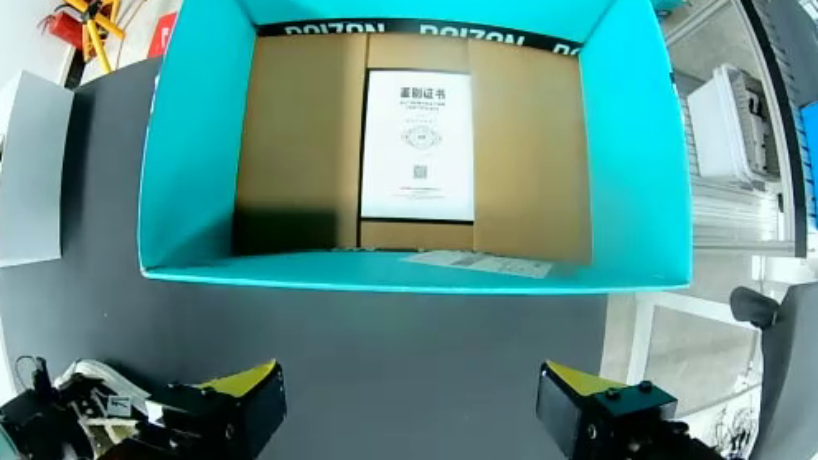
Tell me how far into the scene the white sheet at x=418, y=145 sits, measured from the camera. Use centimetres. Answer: 34.8
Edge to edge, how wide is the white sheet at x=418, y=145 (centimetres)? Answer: 11.2
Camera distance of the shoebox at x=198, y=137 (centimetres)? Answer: 25.6
